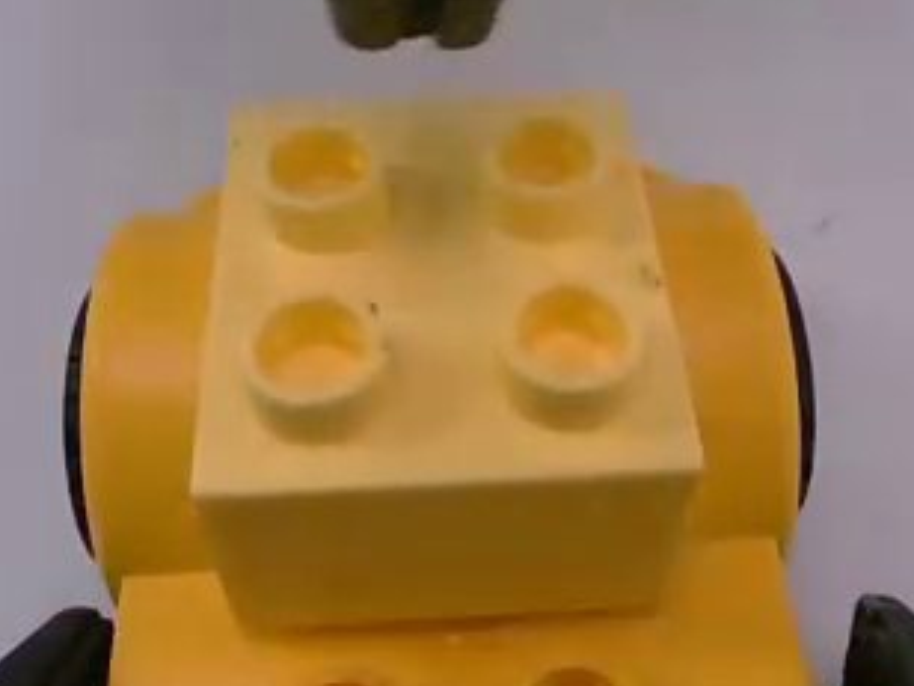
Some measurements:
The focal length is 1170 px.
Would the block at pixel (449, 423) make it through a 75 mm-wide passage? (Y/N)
Y
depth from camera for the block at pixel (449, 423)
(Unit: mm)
72 mm from the camera.
